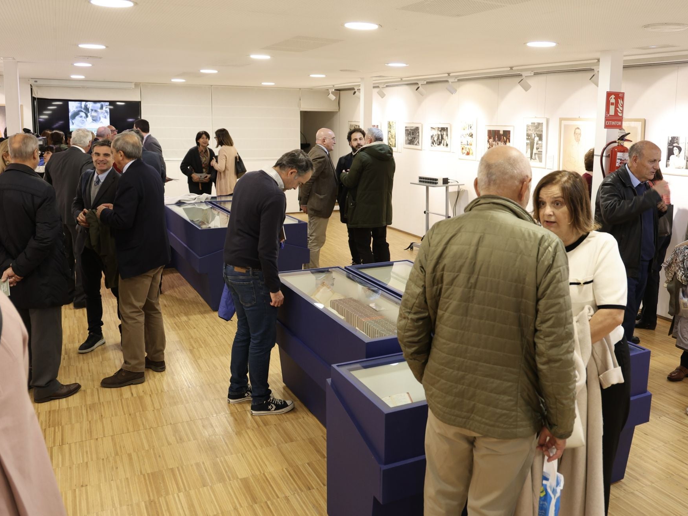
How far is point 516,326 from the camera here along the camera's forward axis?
1969 mm

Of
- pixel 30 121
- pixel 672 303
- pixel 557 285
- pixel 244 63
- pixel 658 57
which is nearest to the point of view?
pixel 557 285

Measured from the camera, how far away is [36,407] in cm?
438

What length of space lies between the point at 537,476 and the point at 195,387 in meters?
3.08

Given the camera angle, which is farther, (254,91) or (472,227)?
(254,91)

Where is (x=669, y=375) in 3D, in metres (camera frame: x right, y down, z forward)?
(2.59, 0.94, 4.99)

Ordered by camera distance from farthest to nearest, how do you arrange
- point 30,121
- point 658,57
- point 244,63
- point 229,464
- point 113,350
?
point 30,121 > point 244,63 > point 658,57 > point 113,350 > point 229,464

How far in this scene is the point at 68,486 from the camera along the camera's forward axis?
3.40 meters

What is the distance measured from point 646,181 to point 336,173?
3.85 m

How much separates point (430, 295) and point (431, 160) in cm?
922

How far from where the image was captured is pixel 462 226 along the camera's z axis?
205cm

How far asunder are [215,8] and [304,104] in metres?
10.00

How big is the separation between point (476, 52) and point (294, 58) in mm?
2143

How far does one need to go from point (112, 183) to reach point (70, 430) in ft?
5.74

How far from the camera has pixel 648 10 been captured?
13.2 feet

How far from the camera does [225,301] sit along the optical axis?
440 centimetres

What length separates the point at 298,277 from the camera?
4454mm

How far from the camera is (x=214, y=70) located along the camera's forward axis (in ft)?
31.2

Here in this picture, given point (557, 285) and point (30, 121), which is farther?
point (30, 121)

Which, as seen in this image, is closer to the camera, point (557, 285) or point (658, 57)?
point (557, 285)

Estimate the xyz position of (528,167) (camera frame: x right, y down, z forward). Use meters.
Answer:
(0.61, -0.30, 2.06)

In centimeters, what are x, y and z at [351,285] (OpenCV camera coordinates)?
(5, 19, 435)

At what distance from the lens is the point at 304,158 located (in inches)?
157
